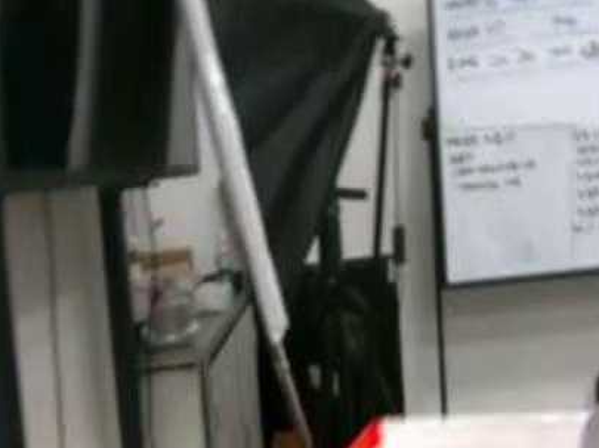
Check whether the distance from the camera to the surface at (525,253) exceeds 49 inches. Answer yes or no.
yes
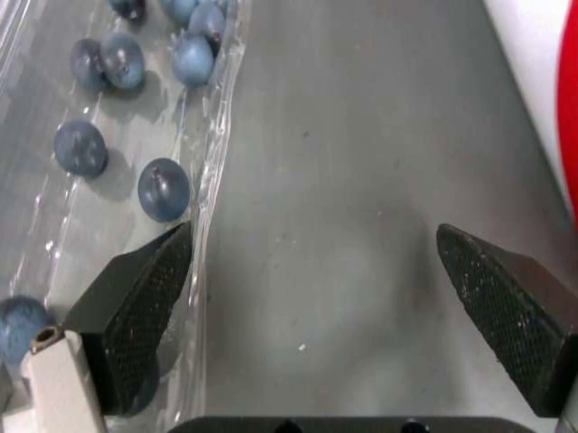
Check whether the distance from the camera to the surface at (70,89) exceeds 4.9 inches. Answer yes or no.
yes
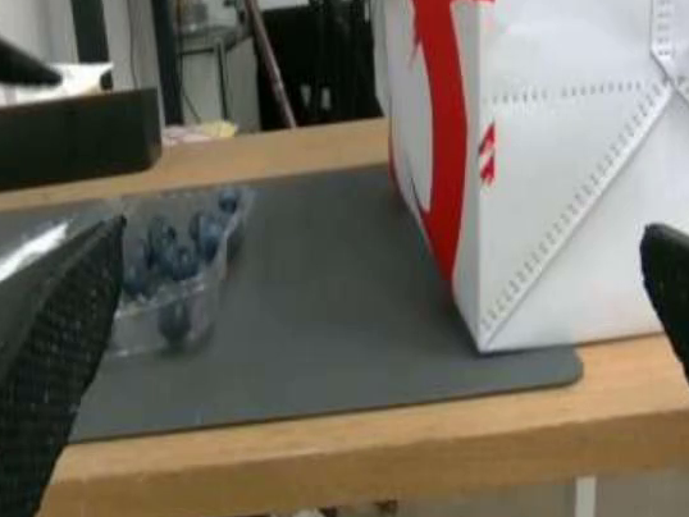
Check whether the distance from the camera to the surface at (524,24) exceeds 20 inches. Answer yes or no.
no
